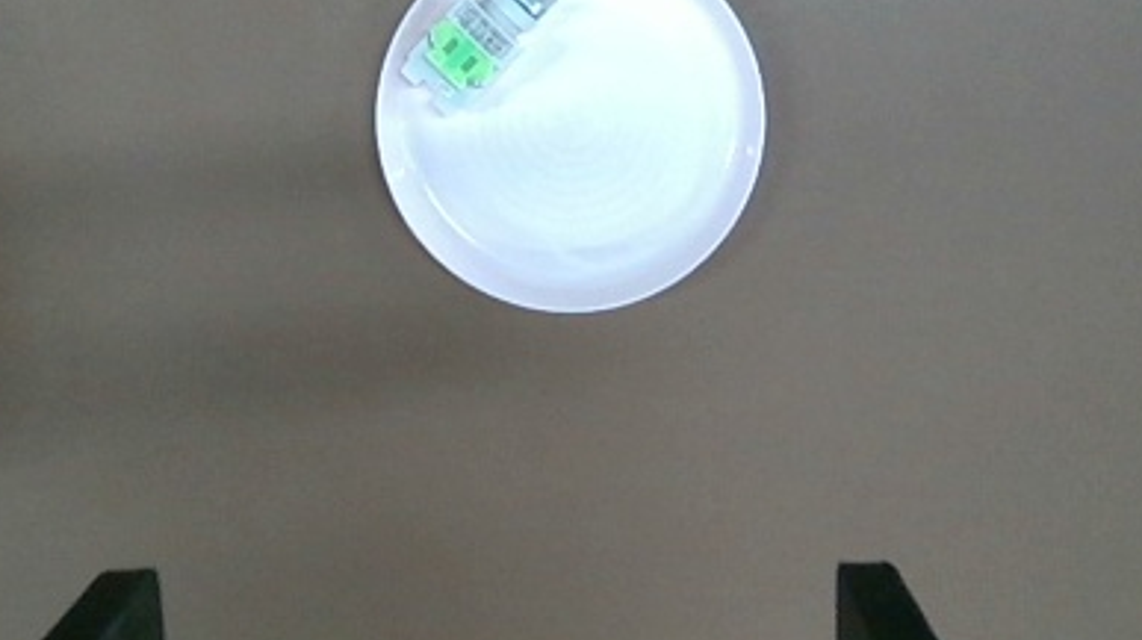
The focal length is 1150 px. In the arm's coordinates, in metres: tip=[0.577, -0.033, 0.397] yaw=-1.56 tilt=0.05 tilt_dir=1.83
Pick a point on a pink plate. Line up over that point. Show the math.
Pink plate: at (644, 213)
Spot straight below the gripper: (583, 190)
Error right in the picture ≈ 0.030 m
Error up in the picture ≈ -0.011 m
Picture right, in the arm's axes = (cos(yaw), sin(yaw)) = (cos(-1.56), sin(-1.56)) = (0.011, -1.000)
Picture up, in the arm's axes = (-sin(yaw), cos(yaw)) = (1.000, 0.011)
Move = error right · picture right + error up · picture up = 0.030 · (0.011, -1.000) + (-0.011) · (1.000, 0.011) = (-0.011, -0.030) m
Target = tip + move = (0.577, -0.033) + (-0.011, -0.030) = (0.566, -0.063) m
Distance to move = √((-0.011)² + (-0.030)²) = 0.032 m
Lined up to begin with (within 0.02 m)? 0.032 ≥ 0.02, so no
